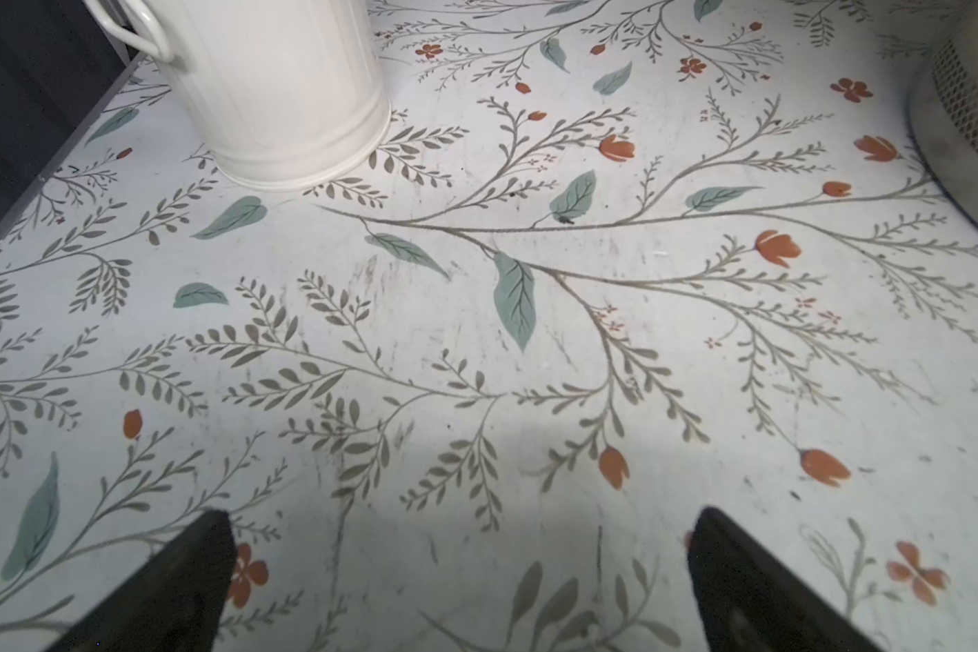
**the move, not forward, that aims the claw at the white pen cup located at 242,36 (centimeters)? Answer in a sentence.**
That's 7.6 cm left and 8.3 cm up.

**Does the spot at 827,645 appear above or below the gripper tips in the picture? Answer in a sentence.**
In the picture, the spot at 827,645 is below the gripper tips.

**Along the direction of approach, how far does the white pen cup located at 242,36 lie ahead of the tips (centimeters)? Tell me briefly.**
11.7 cm.

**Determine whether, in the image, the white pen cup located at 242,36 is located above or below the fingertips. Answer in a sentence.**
The white pen cup located at 242,36 appears above the fingertips in the image.

